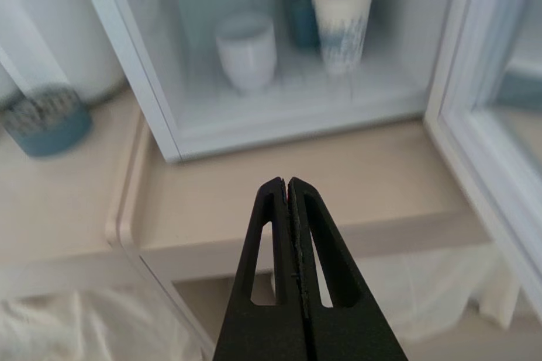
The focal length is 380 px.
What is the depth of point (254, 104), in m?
0.497
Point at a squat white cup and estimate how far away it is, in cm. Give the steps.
Pixel: (247, 50)
Opposite edges: (218, 54), (276, 48)
Size in the image = √((276 − 218)² + (54 − 48)²) = 58 px
True size ≈ 7.3 cm
Distance = focal length × true size ÷ size in the image = 380 × 7.3 ÷ 58 = 47.8 cm
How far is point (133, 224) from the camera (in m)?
0.444
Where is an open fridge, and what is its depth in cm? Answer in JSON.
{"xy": [154, 87], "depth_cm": 42.9}
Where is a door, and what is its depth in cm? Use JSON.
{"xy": [517, 193], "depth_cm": 33.2}
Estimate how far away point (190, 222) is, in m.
0.459
